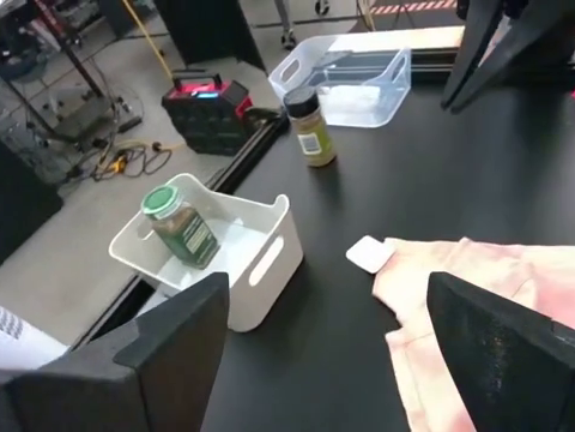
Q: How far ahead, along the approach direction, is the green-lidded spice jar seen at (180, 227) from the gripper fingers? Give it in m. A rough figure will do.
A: 0.31 metres more.
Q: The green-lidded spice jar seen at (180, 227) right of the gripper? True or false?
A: False
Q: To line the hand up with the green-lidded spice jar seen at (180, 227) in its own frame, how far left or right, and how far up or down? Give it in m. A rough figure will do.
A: Move the gripper 0.14 metres left and 0.10 metres down.
